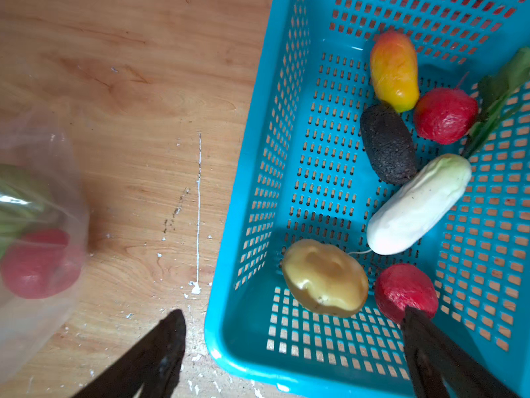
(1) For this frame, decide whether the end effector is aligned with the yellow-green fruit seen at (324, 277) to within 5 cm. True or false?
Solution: False.
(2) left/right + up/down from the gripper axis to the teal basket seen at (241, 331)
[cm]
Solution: 4.2 cm to the left; 9.3 cm down.
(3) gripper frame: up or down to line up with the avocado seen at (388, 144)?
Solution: Up.
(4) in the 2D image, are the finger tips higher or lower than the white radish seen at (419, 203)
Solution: Lower.
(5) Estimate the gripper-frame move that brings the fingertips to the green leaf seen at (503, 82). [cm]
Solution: 20.1 cm to the right; 7.9 cm up; 16.8 cm forward.
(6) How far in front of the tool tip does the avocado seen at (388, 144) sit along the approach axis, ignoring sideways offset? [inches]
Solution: 6.5 in.
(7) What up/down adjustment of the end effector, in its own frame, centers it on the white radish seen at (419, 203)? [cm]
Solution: 2.6 cm down.
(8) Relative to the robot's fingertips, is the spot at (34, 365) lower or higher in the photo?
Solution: Lower.
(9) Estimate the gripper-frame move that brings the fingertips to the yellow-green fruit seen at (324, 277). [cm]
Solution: 3.1 cm to the right; 7.8 cm down; 9.6 cm forward.
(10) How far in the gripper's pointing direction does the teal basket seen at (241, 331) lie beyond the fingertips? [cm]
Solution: 5.6 cm.
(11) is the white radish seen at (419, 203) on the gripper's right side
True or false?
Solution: True.
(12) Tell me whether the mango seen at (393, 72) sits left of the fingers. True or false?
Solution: False.
